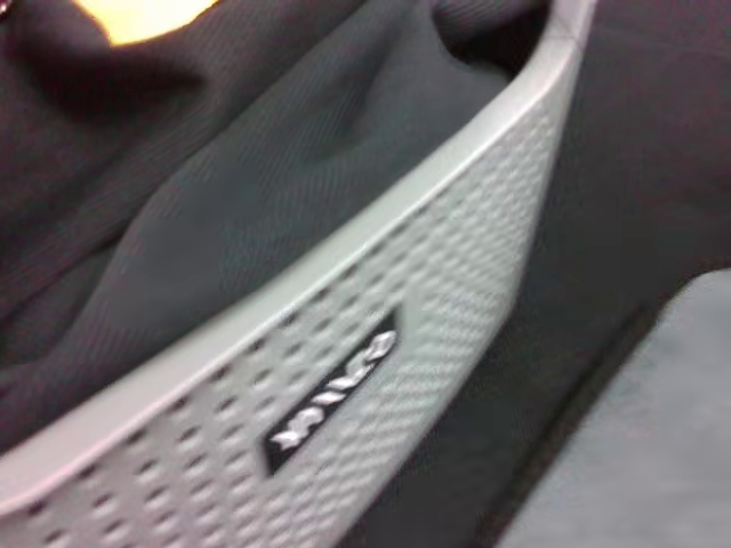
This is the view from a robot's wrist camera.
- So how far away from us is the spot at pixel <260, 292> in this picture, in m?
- 0.143 metres.
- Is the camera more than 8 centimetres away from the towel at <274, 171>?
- Yes.
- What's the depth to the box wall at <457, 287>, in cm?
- 21.3 centimetres.
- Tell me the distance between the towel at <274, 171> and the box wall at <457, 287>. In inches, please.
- 3.4 inches.
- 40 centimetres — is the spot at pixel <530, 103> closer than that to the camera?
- Yes.
